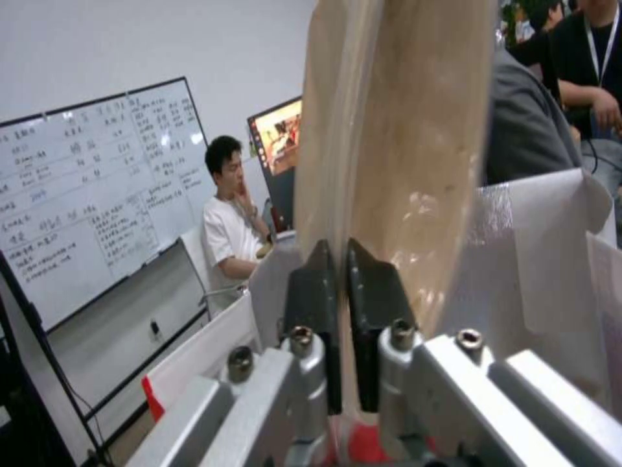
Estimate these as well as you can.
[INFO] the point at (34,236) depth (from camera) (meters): 1.80
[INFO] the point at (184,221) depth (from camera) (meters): 2.51
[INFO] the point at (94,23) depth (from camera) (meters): 2.18
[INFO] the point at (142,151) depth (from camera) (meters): 2.30
